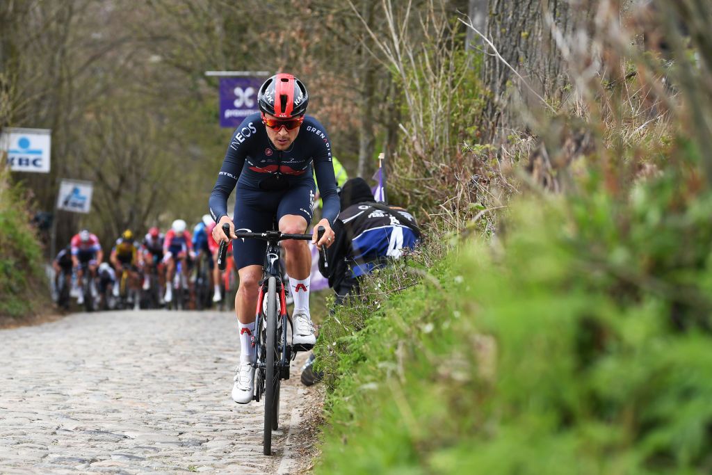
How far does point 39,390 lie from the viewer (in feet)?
28.2

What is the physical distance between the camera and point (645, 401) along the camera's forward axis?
2498mm

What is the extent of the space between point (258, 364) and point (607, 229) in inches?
159

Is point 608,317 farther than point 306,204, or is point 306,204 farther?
point 306,204

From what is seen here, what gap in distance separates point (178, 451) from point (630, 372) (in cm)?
442

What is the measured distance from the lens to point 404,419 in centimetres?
323

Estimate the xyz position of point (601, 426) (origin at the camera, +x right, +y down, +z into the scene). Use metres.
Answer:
(0.58, 0.45, 2.47)

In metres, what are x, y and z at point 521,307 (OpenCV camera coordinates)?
(0.40, 0.17, 2.47)

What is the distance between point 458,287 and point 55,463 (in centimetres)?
261

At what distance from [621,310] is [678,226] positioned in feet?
0.90

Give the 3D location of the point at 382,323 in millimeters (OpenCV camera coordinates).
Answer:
(135, 443, 5363)

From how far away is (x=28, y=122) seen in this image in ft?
105

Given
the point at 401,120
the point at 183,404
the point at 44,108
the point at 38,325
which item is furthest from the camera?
the point at 44,108

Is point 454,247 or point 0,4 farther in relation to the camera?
point 0,4

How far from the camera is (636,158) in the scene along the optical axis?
3346 millimetres

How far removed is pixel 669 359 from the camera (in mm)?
2387

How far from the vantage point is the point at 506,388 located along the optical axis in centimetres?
260

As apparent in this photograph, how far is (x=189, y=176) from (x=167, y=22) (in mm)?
19486

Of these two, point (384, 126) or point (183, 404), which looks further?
point (384, 126)

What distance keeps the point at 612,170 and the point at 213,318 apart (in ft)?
54.7

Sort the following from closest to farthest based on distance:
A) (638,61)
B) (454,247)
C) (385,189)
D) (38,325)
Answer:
(638,61)
(454,247)
(385,189)
(38,325)

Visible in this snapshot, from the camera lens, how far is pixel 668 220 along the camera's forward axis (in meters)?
2.76

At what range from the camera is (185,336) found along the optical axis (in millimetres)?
14500
